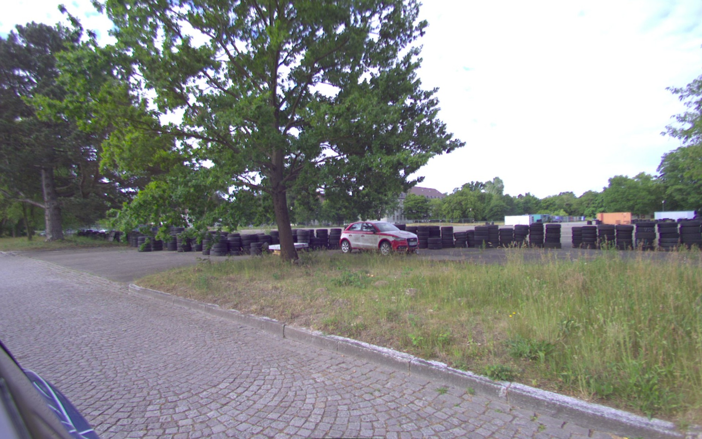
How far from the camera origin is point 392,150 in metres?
8.73

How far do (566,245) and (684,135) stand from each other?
12.3 meters

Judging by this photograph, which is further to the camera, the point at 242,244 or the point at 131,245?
the point at 131,245

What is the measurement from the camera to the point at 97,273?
1238 cm

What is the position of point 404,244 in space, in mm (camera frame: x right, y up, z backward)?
(2407, -1038, -14748)

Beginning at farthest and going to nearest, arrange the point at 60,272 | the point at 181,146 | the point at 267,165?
1. the point at 60,272
2. the point at 181,146
3. the point at 267,165

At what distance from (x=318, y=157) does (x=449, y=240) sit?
9465 mm

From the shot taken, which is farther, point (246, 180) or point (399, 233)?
point (399, 233)

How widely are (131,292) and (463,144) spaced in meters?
8.86

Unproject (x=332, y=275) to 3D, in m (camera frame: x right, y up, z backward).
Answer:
(-0.30, -1.30, -8.55)

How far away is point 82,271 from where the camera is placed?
12.8 m

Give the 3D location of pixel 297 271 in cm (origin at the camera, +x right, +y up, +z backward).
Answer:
(-127, -137, -962)

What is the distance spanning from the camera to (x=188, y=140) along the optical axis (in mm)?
10565

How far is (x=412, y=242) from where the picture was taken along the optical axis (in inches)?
595

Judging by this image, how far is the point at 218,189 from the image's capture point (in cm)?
772

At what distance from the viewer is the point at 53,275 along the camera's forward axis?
40.9ft

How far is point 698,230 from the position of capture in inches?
548

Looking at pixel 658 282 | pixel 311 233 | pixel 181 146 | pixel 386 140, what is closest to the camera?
pixel 658 282

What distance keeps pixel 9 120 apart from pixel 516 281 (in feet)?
110

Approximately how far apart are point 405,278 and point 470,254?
8.43 metres

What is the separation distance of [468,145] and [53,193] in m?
31.6

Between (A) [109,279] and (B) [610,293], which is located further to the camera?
(A) [109,279]

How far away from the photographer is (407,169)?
791cm
